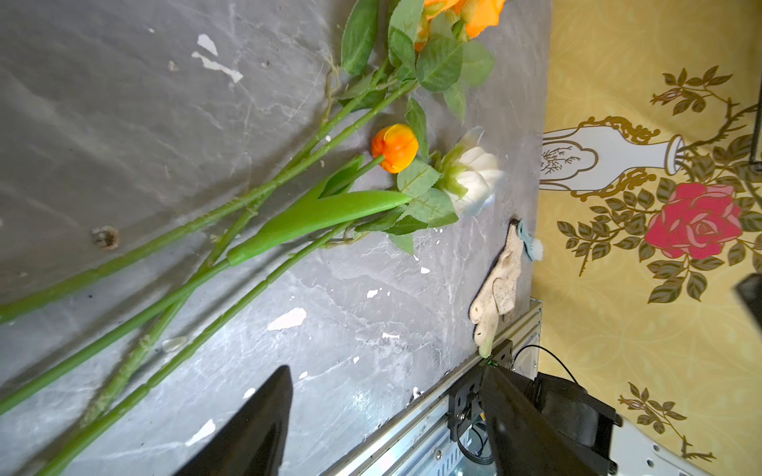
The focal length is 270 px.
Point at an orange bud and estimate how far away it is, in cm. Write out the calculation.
Position in the image: (395, 142)
Endpoints: (384, 156), (413, 132)
Size in the image = √((413 − 384)² + (156 − 132)²) = 38 px
Physical size ≈ 3.0 cm
Depth = focal length × physical size / size in the image = 270 × 3.0 / 38 = 21.3 cm
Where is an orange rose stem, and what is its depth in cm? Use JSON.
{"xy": [88, 435], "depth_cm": 11.7}
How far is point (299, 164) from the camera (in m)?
0.167
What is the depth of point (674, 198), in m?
0.481
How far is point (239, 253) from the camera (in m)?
0.143
